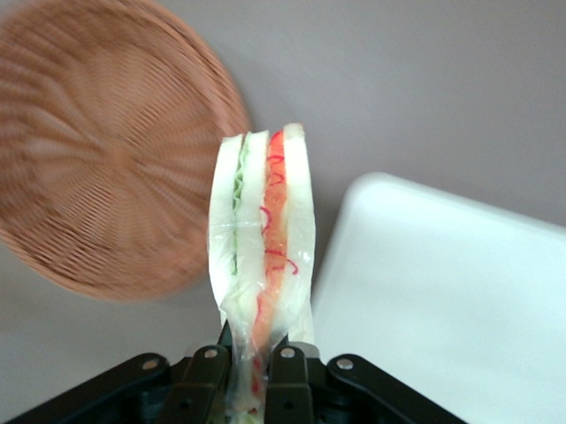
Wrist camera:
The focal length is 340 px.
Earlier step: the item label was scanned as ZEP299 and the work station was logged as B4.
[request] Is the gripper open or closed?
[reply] Closed around an item
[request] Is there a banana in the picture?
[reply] No, there is no banana in view.
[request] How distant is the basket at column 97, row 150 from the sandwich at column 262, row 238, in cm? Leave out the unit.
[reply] 30.2
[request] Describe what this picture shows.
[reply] A black gripper holds a wrapped sandwich above a grey surface, with a round woven basket on the left and a white tray on the right.
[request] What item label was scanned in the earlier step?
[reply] ZEP299
